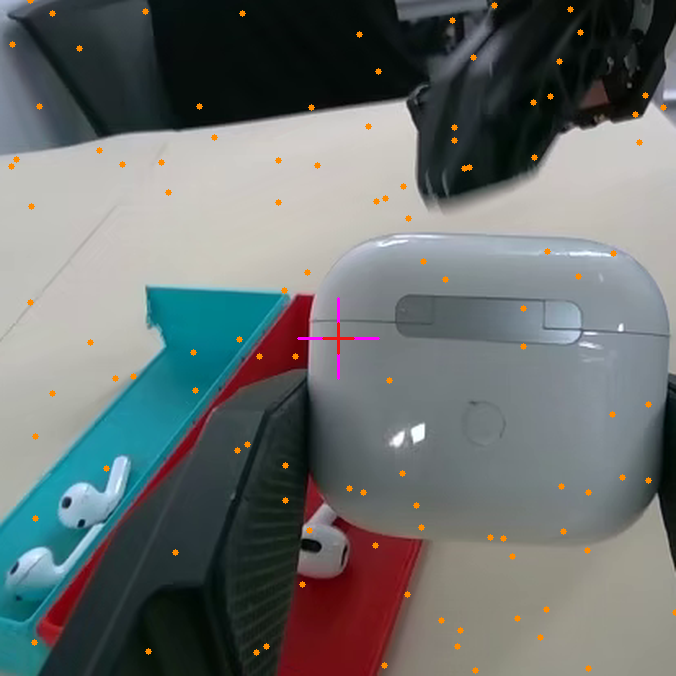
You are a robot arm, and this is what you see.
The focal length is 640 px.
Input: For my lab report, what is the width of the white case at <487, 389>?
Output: 0.052 metres
